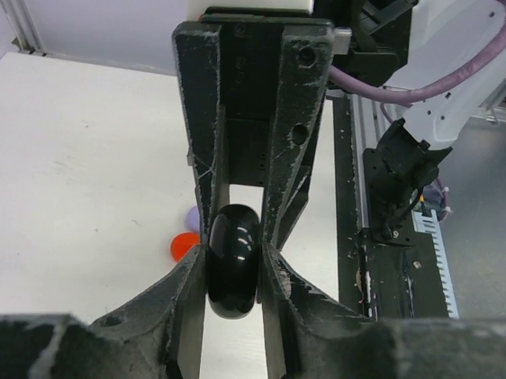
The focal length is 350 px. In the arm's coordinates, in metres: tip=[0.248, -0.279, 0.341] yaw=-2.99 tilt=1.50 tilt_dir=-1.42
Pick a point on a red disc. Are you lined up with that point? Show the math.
Red disc: at (181, 241)
Going straight down, the gripper lands at: (232, 250)
Error right in the picture ≈ -0.065 m
Error up in the picture ≈ 0.178 m
Picture right, in the arm's axes = (cos(yaw), sin(yaw)) = (cos(-2.99), sin(-2.99)) = (-0.989, -0.151)
Picture up, in the arm's axes = (-sin(yaw), cos(yaw)) = (0.151, -0.989)
Move = error right · picture right + error up · picture up = -0.065 · (-0.989, -0.151) + 0.178 · (0.151, -0.989) = (0.091, -0.166) m
New position = tip + move = (0.248, -0.279) + (0.091, -0.166) = (0.339, -0.445) m
Distance to move = √(0.091² + (-0.166)²) = 0.189 m
Lined up (within 0.02 m)? 0.189 ≥ 0.02, so no
